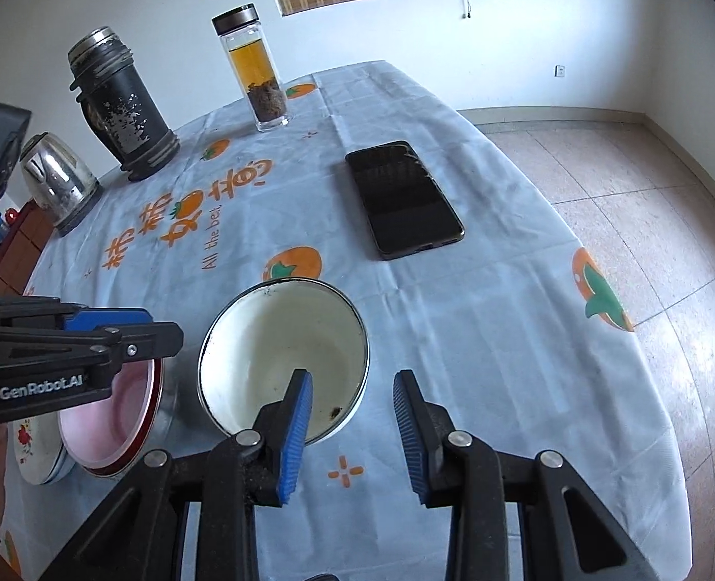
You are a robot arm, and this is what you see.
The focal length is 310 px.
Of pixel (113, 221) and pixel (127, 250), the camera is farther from pixel (113, 221).
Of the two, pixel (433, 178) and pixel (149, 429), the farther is pixel (433, 178).
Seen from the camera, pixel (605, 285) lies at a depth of 0.197 metres.
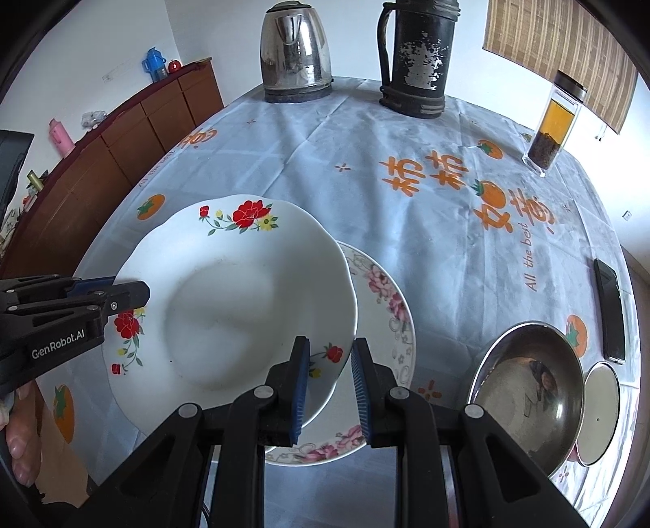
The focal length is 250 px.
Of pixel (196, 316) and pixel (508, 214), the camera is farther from pixel (508, 214).
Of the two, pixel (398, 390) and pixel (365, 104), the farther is pixel (365, 104).
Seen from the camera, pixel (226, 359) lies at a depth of 0.141 metres.
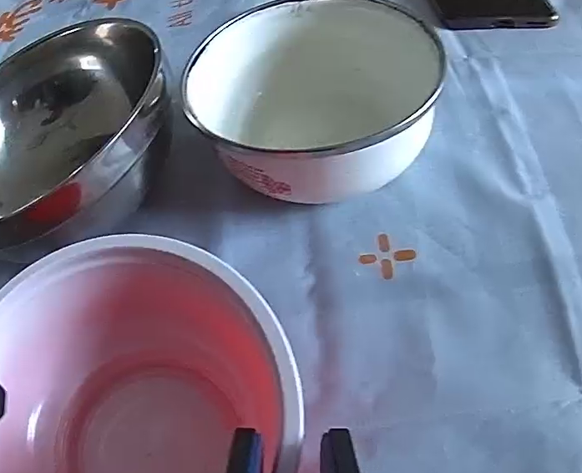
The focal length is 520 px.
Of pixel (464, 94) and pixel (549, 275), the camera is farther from pixel (464, 94).
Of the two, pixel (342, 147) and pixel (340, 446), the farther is pixel (342, 147).
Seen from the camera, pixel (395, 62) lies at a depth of 0.218 metres.
